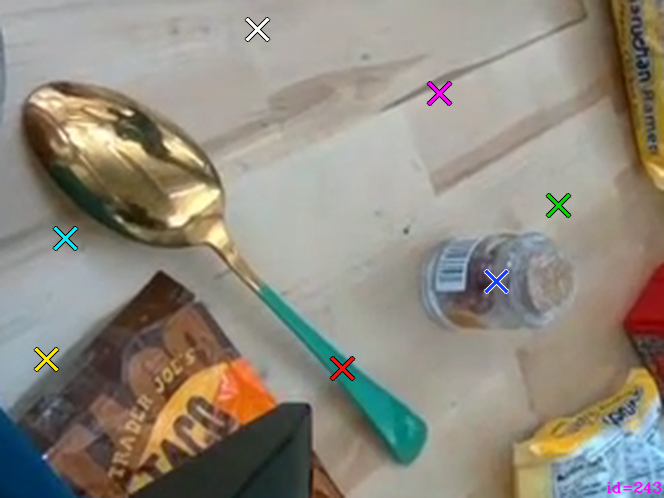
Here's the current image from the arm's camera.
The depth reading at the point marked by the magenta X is thirty-five centimetres.
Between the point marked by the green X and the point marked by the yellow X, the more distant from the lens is the point marked by the green X.
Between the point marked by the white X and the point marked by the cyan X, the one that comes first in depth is the point marked by the cyan X.
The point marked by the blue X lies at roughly thirty-one centimetres from the camera.
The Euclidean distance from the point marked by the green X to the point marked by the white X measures nineteen centimetres.
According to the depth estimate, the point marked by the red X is thirty centimetres from the camera.
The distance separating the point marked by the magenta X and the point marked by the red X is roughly fourteen centimetres.
